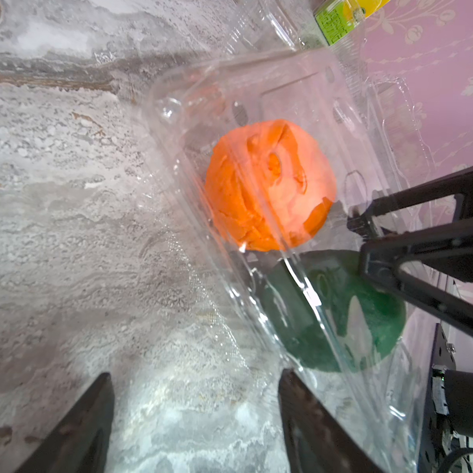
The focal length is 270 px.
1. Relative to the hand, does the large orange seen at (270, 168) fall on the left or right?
Right.
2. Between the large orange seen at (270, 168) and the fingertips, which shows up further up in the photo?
The large orange seen at (270, 168).
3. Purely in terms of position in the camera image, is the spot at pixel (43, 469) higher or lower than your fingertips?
Lower.
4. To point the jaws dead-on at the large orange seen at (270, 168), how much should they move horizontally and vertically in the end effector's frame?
Right by 3.4 centimeters, up by 5.6 centimeters.
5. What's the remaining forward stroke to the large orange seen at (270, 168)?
6.3 centimeters.
